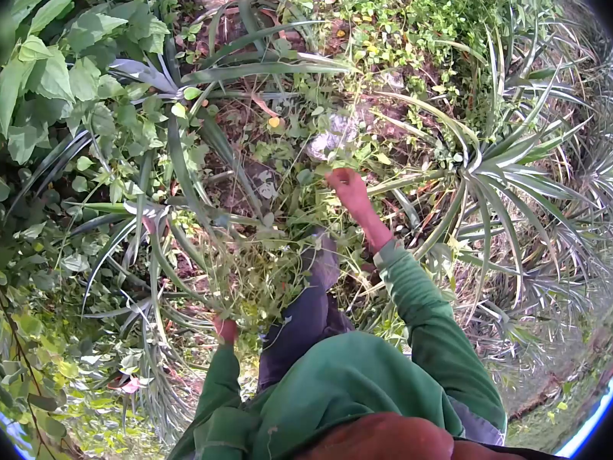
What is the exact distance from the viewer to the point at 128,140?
19.55 inches

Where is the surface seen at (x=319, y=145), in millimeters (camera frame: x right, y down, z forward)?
(42, -272, 723)

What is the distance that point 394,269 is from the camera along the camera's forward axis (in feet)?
1.39

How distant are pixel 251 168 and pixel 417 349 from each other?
0.81 metres

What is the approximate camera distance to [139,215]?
564mm

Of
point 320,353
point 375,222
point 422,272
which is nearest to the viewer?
point 320,353

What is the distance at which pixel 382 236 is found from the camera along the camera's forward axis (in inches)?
18.04

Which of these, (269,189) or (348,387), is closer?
(348,387)

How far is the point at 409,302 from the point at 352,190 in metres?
0.26

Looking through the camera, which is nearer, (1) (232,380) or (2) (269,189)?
(1) (232,380)

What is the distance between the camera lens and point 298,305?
56.8 centimetres

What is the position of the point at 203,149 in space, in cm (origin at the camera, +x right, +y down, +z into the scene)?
(-31.4, -24.4, 63.4)

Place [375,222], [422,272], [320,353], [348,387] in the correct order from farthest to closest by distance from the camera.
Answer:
[375,222], [422,272], [320,353], [348,387]

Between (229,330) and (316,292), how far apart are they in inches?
10.15

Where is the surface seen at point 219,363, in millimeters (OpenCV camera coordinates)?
(-214, 341, 494)

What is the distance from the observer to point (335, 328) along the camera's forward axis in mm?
659

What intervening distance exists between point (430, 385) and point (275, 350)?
439mm

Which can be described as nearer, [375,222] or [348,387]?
[348,387]

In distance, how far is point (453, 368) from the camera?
211mm

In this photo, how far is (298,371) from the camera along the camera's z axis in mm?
228

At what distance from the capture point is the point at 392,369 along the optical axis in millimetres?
221

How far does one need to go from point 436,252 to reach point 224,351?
822 mm

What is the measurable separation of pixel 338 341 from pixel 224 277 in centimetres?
50.4
